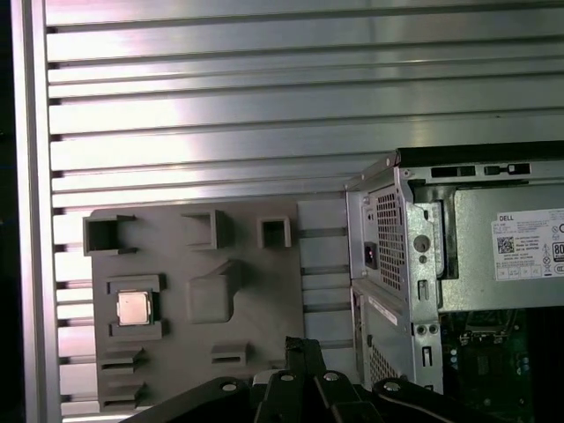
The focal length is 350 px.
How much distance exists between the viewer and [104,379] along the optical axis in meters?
0.36

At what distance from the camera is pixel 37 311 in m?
0.37

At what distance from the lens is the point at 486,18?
15.14 inches

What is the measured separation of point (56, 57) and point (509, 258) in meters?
0.47

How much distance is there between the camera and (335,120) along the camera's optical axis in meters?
0.38

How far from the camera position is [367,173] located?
0.27m

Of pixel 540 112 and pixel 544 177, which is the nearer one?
pixel 544 177

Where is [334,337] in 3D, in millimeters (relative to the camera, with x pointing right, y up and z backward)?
(56, -130, -371)

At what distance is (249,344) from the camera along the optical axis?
364mm

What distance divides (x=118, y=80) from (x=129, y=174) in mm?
105

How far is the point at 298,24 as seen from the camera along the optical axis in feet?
1.25

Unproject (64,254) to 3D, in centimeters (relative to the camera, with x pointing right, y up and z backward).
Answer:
(-23.5, -4.1, -37.2)

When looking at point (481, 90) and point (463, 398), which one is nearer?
point (463, 398)

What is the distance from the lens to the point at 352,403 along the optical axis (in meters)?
0.09

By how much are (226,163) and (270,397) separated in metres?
0.31

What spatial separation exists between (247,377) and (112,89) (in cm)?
34.2

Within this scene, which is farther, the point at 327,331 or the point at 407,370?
the point at 327,331

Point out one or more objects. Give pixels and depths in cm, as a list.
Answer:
- cpu (135, 309): 35.0 cm
